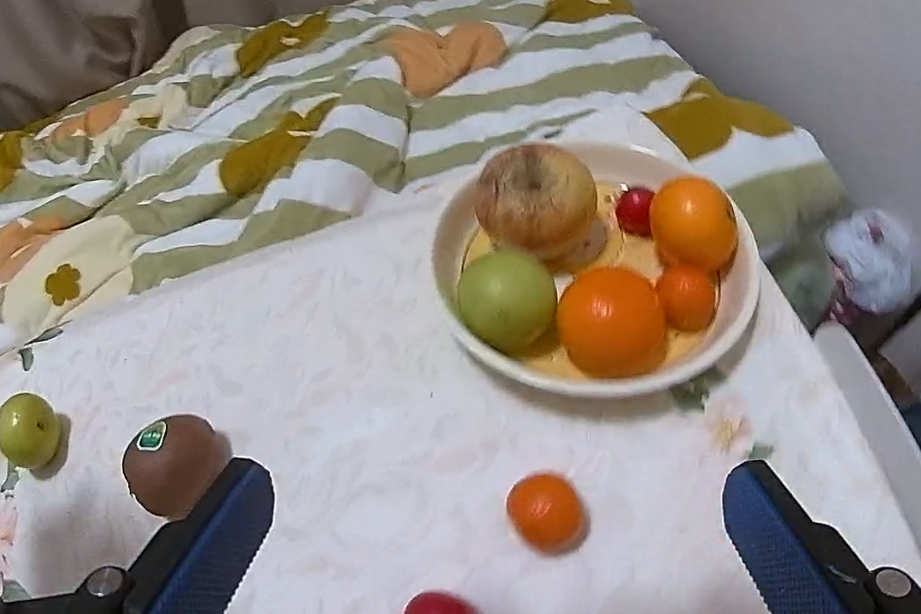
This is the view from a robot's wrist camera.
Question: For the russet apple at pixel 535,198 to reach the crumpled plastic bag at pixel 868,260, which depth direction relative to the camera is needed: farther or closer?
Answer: farther

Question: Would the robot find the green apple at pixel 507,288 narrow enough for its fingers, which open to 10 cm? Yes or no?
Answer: yes

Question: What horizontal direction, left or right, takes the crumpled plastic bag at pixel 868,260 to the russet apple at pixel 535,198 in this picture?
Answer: left

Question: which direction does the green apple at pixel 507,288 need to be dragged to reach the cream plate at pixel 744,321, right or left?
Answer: right

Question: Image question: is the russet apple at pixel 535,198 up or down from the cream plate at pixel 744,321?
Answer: up

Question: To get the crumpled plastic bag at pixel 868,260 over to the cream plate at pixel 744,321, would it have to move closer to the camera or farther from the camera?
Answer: closer

